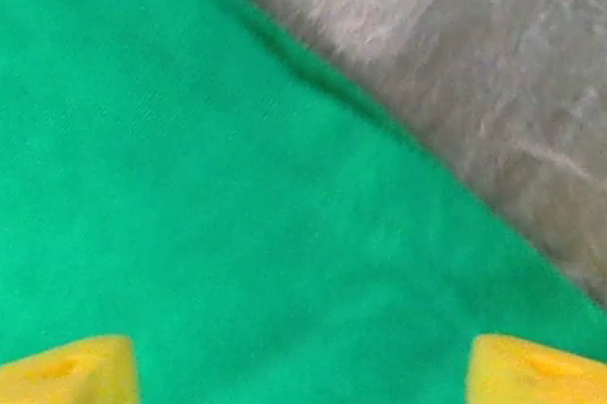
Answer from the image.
(1) I want to touch the green cloth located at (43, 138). How should I move, in my own frame in metres? Tell me briefly.
Solution: Approximately 0.052 metres left, 0.014 metres up and 0.045 metres forward.
